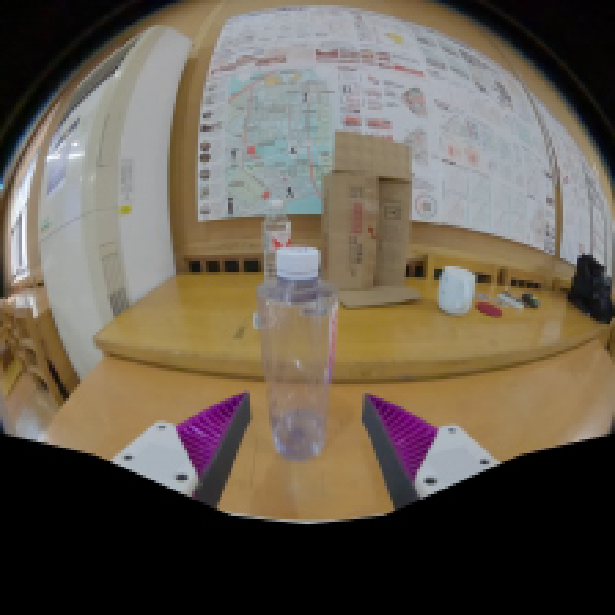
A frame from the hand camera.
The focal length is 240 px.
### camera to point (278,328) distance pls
17.2 centimeters

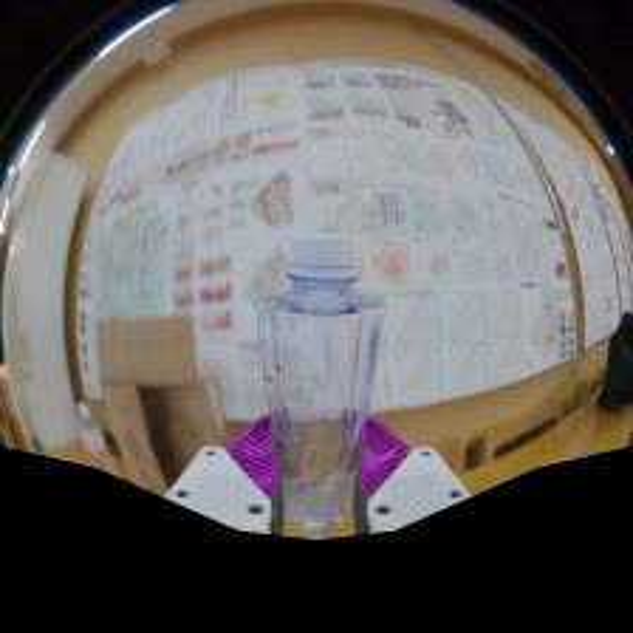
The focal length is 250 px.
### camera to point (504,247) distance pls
46.0 centimeters

